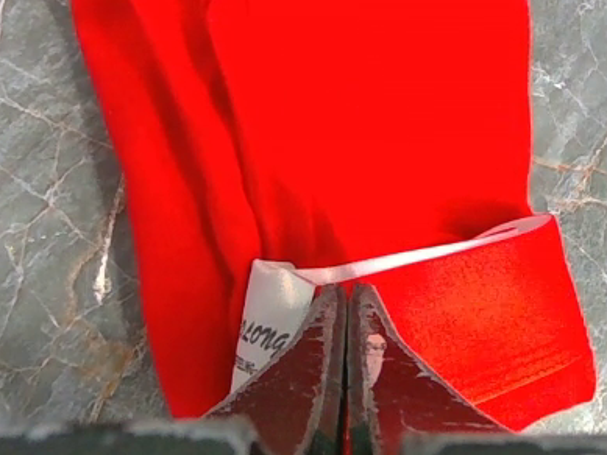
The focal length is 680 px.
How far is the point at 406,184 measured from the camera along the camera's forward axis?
155mm

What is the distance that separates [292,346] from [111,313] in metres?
0.056

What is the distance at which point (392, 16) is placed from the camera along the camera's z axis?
157mm

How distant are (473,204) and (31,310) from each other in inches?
4.00

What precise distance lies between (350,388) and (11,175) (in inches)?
3.54

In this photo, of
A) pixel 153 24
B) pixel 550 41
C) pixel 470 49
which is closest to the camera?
pixel 153 24

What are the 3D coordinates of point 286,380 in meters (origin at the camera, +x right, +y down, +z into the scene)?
(-0.002, 0.021, 0.093)

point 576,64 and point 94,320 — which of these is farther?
point 576,64

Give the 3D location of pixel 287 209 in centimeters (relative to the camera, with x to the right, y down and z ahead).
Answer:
(-0.3, -0.4, 14.3)

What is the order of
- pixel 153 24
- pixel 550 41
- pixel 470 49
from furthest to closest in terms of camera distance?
pixel 550 41 > pixel 470 49 > pixel 153 24

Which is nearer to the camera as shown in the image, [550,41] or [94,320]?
[94,320]

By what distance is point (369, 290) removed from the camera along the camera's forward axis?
0.138 m

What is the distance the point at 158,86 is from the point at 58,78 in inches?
0.94

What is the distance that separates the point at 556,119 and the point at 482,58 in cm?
4.5

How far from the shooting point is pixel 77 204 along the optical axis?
147mm

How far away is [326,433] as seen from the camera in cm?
7.5

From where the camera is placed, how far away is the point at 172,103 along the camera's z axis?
0.140 m

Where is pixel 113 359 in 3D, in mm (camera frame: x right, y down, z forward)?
(-40, 28, 146)

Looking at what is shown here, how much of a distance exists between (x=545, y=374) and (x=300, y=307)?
69 mm

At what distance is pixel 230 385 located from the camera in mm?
142

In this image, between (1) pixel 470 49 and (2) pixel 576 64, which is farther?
(2) pixel 576 64

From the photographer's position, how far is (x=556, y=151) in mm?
197

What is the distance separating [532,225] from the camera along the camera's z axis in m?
0.160
